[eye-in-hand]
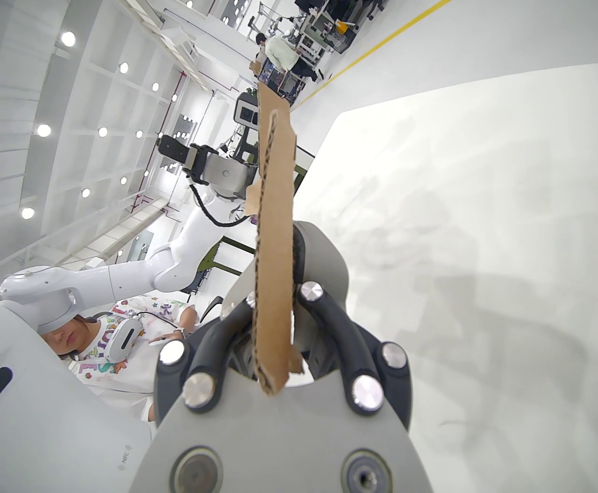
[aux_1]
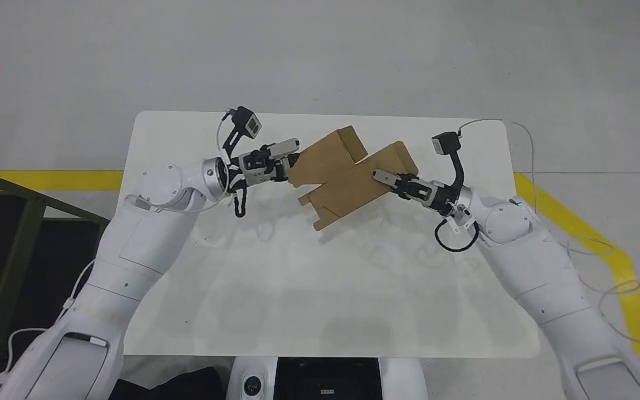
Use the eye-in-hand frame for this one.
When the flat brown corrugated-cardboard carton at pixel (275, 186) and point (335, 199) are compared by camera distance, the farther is point (335, 199).
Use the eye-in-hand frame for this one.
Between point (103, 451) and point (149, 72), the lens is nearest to point (103, 451).
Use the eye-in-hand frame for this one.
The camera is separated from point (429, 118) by 31 centimeters.
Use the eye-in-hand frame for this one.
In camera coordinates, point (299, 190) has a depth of 70 centimeters.
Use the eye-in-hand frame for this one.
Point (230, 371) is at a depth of 6 centimeters.
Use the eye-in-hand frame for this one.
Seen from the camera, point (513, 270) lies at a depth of 16 centimeters.
